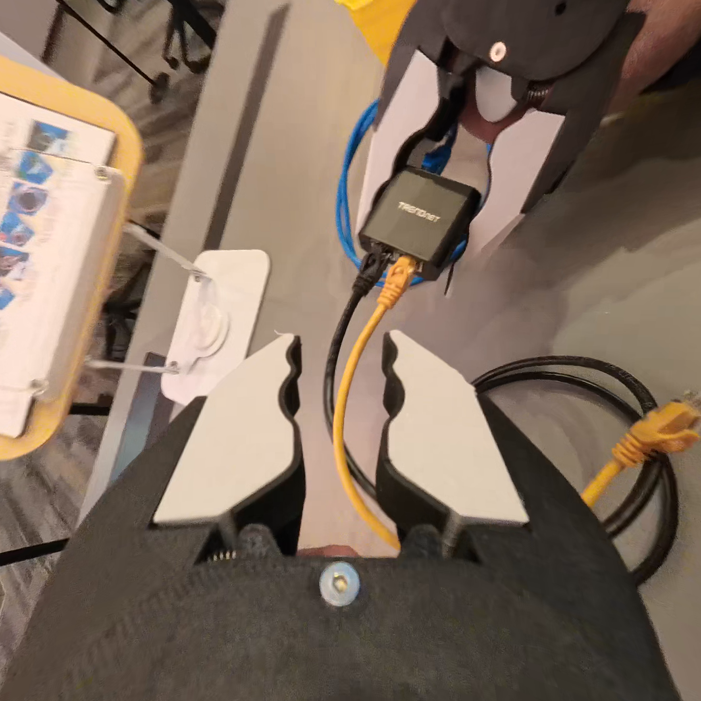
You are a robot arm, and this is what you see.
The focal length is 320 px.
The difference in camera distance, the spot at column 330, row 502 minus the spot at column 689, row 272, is 9.0cm.
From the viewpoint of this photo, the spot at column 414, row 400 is 9.0cm away.
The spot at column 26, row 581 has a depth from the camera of 204.1cm.
